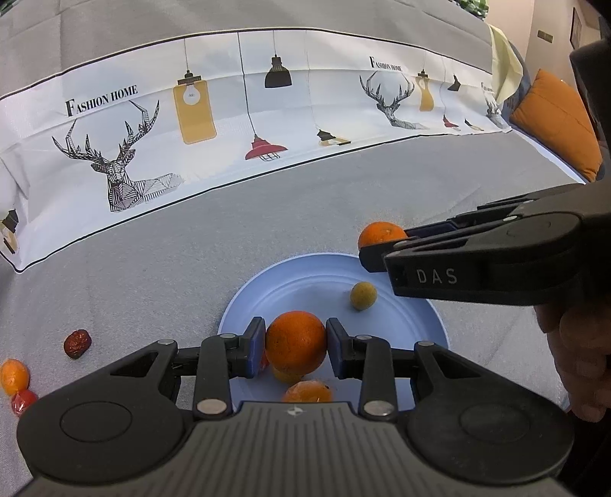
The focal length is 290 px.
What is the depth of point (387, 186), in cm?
41.7
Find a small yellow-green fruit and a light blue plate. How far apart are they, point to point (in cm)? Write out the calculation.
Small yellow-green fruit: pixel (364, 295), depth ≈ 25.2 cm
Light blue plate: pixel (332, 275), depth ≈ 28.3 cm
Gap in the image plane ≈ 3.0 cm
Depth gap = 28.3 - 25.2 = 3.1 cm
Total distance = √(gap in the image plane² + depth gap²) = √(3.0² + 3.1²) = 4.3 cm
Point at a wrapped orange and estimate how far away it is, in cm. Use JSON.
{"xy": [307, 392], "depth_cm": 18.1}
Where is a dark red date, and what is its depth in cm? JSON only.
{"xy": [77, 343], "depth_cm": 19.7}
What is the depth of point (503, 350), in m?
0.23
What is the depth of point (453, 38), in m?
0.60
